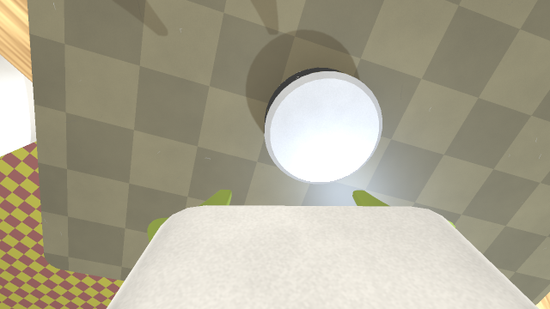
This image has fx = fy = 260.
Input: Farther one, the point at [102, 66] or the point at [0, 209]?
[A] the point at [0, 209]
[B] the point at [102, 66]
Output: A
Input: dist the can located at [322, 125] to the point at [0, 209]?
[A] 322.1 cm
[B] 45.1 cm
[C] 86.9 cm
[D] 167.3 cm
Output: D
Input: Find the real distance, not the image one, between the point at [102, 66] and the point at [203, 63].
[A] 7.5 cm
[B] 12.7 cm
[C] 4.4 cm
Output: A
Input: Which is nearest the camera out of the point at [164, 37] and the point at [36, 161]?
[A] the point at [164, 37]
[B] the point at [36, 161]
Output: A
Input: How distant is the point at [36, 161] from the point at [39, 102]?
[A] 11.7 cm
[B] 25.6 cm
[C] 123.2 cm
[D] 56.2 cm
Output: C
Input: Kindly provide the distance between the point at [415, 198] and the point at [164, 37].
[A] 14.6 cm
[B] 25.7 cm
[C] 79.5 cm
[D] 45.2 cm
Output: B
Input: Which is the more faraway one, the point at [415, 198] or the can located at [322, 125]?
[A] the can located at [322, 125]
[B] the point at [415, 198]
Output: B
